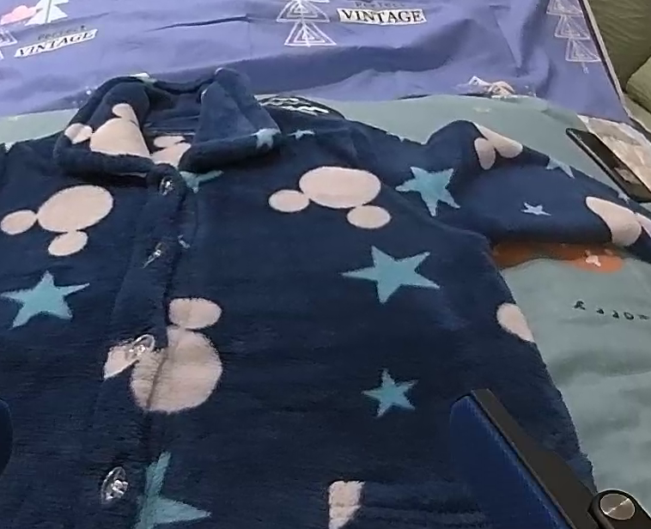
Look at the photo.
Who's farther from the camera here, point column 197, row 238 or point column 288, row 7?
Comparing how far point column 197, row 238 and point column 288, row 7 are from the camera, the farther is point column 288, row 7.
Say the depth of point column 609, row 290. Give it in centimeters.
The distance from the camera to point column 609, row 290 comes out to 34.6 centimeters.
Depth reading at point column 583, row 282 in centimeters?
From where the picture was taken, point column 583, row 282 is about 34.7 centimeters away.
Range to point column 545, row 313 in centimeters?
From the look of it, point column 545, row 313 is 31.2 centimeters from the camera.
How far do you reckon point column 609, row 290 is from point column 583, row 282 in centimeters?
The direct distance between point column 609, row 290 and point column 583, row 282 works out to 2.3 centimeters.
